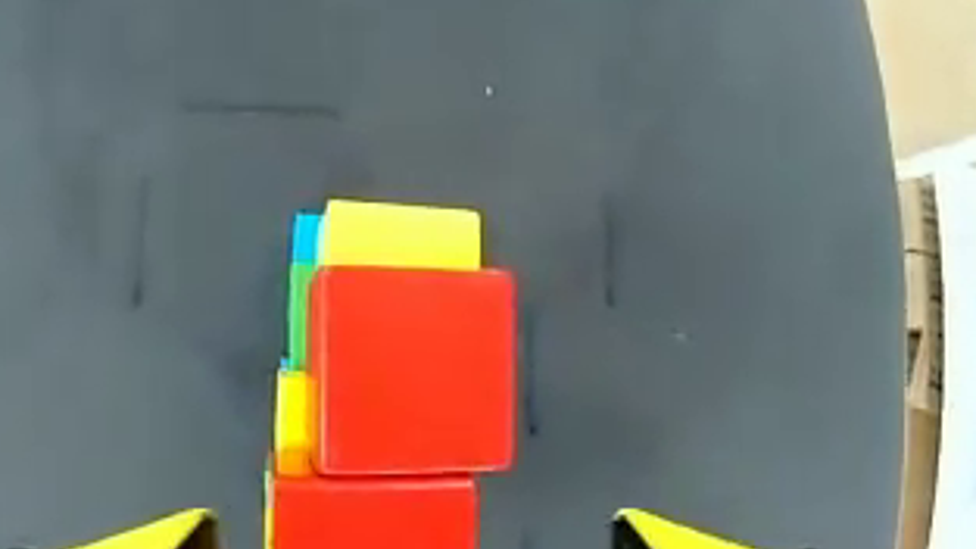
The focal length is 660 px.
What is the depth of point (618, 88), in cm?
24.3
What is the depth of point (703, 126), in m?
0.25
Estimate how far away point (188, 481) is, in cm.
19.3
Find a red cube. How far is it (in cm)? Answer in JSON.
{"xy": [406, 341], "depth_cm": 9.5}
